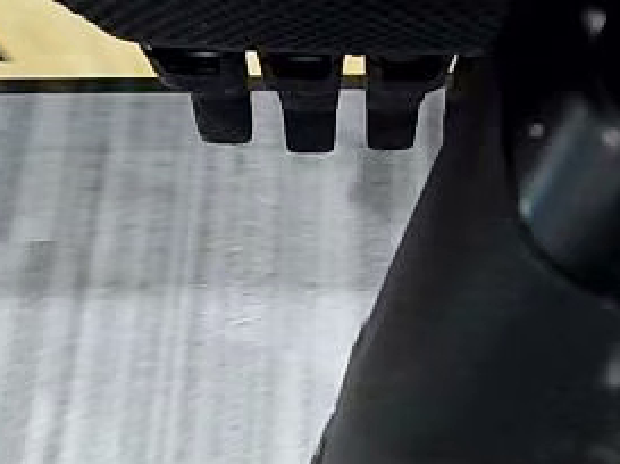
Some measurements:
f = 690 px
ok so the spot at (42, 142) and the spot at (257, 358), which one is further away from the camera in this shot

the spot at (42, 142)

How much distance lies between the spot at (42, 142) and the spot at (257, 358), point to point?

33.3 cm

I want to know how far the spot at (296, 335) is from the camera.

65.4 cm

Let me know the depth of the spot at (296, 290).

66.8 cm

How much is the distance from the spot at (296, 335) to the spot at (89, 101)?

34.5 cm

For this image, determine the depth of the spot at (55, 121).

76.1 cm

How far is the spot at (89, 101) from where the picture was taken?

76.5 cm

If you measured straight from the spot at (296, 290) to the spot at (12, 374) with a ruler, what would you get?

27.6 cm

